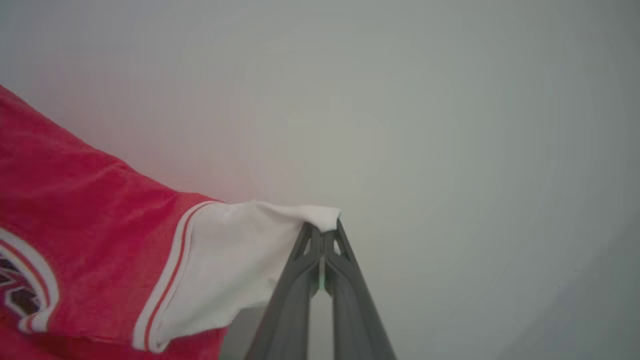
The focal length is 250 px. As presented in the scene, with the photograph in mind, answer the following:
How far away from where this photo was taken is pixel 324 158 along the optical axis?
8.34 inches

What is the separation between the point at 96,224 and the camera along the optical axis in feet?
0.574

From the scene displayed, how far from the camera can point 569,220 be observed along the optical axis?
0.206 metres

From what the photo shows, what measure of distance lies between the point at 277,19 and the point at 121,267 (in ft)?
0.700

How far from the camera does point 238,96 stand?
204 mm

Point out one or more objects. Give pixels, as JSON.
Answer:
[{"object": "red jersey", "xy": [90, 200]}]

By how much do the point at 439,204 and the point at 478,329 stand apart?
0.483 ft

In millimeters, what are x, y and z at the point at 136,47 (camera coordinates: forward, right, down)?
(201, -153, -110)

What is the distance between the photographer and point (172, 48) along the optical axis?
19.8 cm

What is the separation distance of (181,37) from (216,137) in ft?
0.272

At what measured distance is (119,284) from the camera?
0.553 ft

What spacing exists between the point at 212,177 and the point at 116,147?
96mm

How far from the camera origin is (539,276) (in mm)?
225

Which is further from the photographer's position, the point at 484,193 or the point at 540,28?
the point at 484,193

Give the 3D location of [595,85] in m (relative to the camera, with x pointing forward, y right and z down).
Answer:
(0.171, 0.204, -0.069)

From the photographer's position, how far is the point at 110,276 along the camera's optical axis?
0.170 m
